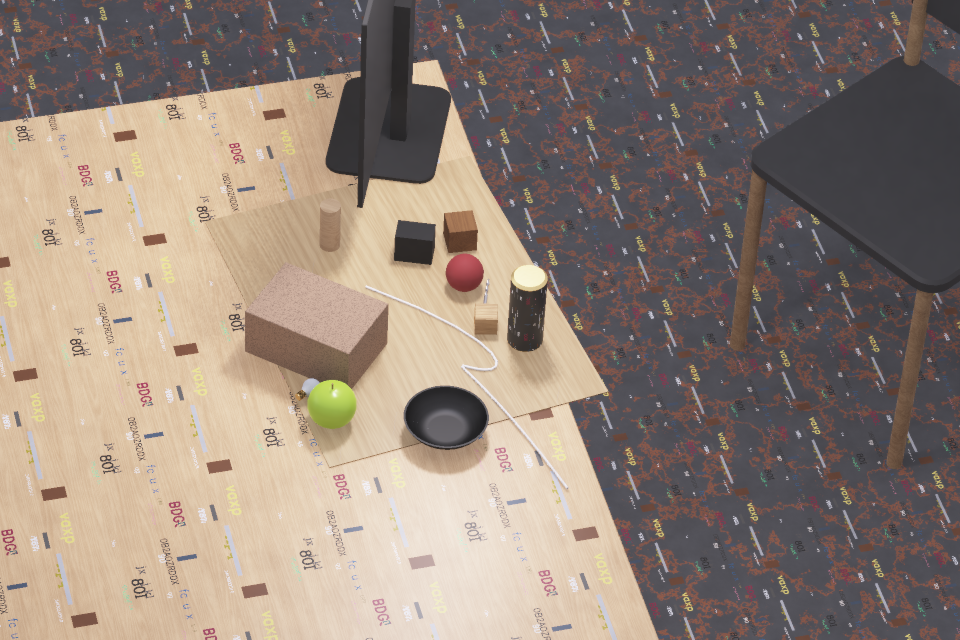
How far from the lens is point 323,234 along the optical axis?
5.412 meters

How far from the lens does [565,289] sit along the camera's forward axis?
6577 mm

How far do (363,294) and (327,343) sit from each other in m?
0.113

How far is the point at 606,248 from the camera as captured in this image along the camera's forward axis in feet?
21.841

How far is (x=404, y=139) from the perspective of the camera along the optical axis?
5.595 meters

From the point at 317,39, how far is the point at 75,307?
1.804 metres

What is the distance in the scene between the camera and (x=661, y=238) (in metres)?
6.682

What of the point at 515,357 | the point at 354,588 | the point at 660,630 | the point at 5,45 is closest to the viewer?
the point at 354,588

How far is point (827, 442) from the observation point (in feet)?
20.789

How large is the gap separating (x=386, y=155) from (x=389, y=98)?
132mm

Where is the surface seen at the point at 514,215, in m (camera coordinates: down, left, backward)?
(-0.193, -0.064, -6.709)

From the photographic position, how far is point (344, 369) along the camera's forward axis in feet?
17.043

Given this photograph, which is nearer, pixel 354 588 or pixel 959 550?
pixel 354 588

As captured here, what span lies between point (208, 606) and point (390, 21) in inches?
38.74

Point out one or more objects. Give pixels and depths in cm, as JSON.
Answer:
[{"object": "can", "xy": [527, 308], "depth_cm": 523.3}]

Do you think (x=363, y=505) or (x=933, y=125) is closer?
(x=363, y=505)

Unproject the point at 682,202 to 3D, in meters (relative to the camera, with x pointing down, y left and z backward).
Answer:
(-0.219, -0.377, -6.752)

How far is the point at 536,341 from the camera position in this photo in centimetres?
528.9
